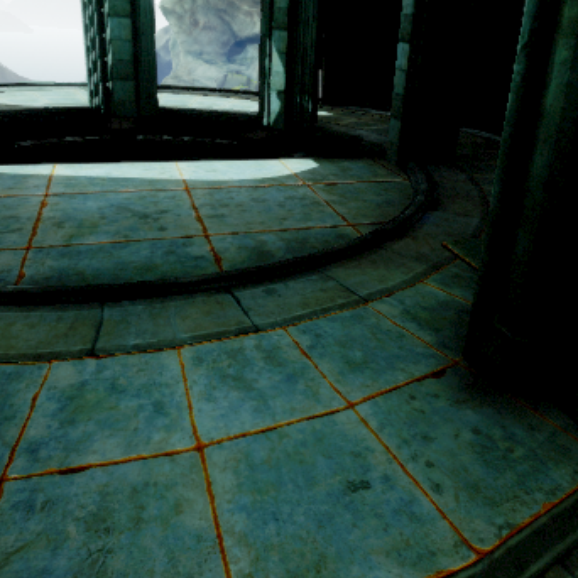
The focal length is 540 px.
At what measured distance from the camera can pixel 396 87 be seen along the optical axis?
26.9ft

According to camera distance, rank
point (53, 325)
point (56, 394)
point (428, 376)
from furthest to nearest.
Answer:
point (53, 325) → point (428, 376) → point (56, 394)

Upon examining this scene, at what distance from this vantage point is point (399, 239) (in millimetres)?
5601

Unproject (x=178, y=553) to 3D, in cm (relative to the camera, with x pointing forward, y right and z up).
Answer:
(246, -44, -106)

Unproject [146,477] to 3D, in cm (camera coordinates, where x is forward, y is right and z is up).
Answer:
(280, -66, -87)

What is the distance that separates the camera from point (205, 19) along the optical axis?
50596 millimetres

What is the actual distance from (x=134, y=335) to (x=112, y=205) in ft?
9.70

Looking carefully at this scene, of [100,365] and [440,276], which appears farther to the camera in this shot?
[440,276]

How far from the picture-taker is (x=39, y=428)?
3.09m

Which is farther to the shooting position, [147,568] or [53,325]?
[53,325]

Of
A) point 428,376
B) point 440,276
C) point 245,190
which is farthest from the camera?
point 245,190

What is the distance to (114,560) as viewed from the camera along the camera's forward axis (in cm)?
243

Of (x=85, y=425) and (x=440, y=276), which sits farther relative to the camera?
(x=440, y=276)

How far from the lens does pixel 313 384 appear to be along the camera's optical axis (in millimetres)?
3443

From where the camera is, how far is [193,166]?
8.00 m

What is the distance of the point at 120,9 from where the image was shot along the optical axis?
10127mm

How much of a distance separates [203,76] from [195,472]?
51.3 m

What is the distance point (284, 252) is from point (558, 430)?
9.78 feet

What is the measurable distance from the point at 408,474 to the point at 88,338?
2.25m

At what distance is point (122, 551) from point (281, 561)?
0.65m

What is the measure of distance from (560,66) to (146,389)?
2.98m

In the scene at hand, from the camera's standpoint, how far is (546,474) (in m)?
2.83

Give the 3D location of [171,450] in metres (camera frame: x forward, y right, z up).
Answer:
(2.96, -0.58, -0.79)
